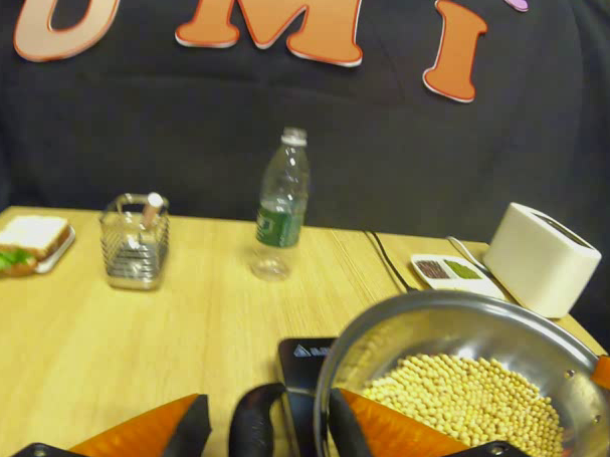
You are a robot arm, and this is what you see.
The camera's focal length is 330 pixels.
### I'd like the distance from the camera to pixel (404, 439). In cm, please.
Looks like 8.4 centimeters.

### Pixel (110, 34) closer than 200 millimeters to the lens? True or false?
false

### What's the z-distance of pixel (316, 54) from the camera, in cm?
45.5 centimeters, roughly.

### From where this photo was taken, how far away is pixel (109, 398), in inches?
7.6 inches, roughly.

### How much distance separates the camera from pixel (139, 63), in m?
Looks like 0.404 meters.

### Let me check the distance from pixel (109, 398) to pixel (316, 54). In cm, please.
Looks like 57.7 centimeters.

